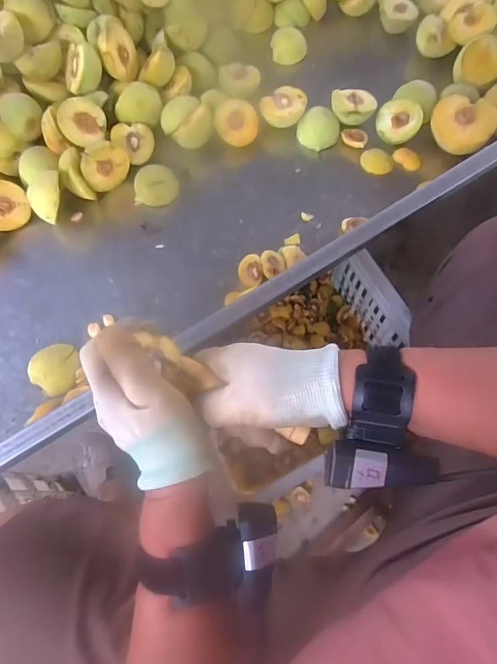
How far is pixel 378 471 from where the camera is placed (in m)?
0.260

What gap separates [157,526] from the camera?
0.915 ft

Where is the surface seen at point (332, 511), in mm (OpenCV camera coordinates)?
(157, 335, 766)

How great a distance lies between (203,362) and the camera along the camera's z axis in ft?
1.046

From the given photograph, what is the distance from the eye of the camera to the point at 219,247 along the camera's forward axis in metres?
0.515

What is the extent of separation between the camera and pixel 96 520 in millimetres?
374

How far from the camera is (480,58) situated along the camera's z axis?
55.8 centimetres

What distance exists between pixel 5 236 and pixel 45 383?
0.780 feet

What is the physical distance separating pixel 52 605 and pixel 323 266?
376 millimetres

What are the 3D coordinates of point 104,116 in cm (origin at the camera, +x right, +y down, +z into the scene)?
(-19.1, -28.5, 54.0)

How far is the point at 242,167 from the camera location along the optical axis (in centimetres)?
56.6

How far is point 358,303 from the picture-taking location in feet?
2.321

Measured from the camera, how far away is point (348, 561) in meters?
0.356

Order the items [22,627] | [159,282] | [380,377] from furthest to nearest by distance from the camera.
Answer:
[159,282]
[22,627]
[380,377]

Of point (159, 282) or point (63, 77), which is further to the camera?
point (63, 77)

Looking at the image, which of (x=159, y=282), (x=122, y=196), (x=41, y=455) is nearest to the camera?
(x=159, y=282)

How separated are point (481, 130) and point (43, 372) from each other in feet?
1.973

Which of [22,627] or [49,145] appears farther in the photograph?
[49,145]

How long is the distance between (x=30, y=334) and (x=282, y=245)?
32.1 cm

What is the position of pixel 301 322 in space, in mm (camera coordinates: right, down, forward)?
(96, -16, 734)

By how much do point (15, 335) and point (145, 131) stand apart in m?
0.319

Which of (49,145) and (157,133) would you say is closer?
(49,145)

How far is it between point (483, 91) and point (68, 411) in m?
0.676
